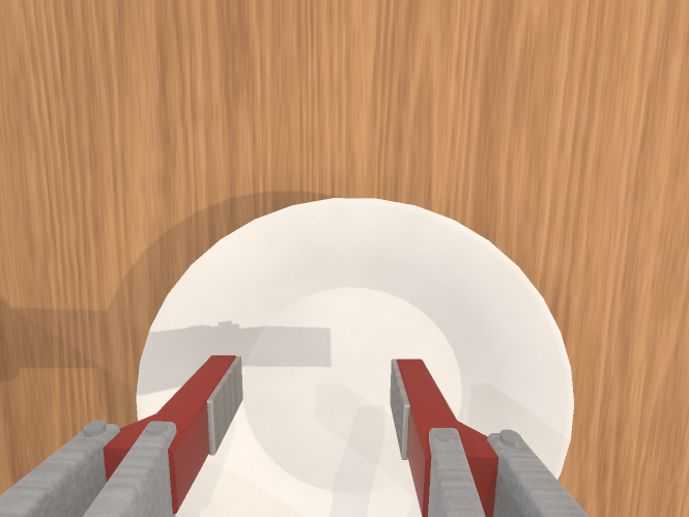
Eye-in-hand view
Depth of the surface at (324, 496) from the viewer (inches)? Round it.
Close to 7 in.
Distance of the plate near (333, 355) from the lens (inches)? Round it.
It's about 6 in away.
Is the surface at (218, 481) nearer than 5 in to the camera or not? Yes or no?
no
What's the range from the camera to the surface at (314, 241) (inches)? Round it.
I'd estimate 6 in.
